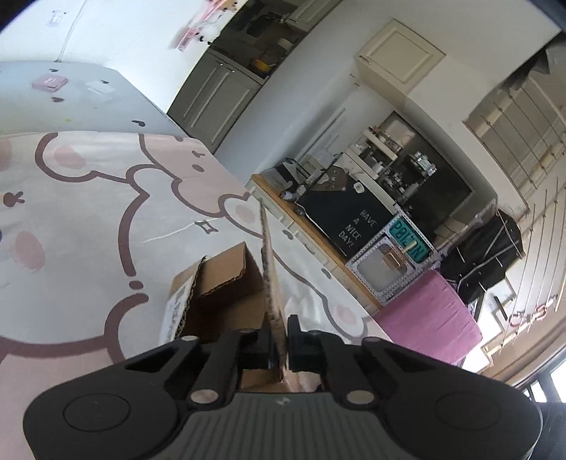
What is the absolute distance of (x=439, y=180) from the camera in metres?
1.867

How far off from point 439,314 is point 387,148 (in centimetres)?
123.9

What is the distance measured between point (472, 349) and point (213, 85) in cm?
306.6

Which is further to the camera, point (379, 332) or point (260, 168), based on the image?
point (260, 168)

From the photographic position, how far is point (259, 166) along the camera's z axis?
203.8cm

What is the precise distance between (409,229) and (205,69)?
225.2 centimetres

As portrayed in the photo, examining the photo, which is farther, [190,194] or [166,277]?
[190,194]

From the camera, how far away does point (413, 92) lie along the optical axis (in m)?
1.371

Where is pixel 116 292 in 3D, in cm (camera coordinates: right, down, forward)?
(-15.1, 3.1, 20.6)

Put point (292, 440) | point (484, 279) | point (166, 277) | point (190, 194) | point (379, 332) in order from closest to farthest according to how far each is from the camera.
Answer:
point (292, 440) < point (166, 277) < point (190, 194) < point (379, 332) < point (484, 279)

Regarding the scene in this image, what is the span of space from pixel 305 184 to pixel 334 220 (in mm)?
392

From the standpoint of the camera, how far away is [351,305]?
470 mm

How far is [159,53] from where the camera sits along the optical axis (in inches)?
26.30

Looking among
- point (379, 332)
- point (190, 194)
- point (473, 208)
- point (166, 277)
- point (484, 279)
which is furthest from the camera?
point (473, 208)

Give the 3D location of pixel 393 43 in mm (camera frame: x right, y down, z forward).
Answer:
(782, -1520, 1284)

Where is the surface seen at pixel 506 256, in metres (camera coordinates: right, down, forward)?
(1.574, -0.016, 1.371)

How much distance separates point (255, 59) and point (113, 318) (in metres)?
2.436

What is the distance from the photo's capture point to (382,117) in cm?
191.1

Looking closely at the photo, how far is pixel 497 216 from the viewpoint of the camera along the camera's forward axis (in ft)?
4.433

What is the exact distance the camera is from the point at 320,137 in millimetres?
2118

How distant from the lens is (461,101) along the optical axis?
1241 millimetres

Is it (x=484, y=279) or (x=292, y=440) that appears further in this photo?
(x=484, y=279)

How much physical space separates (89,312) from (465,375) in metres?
0.244
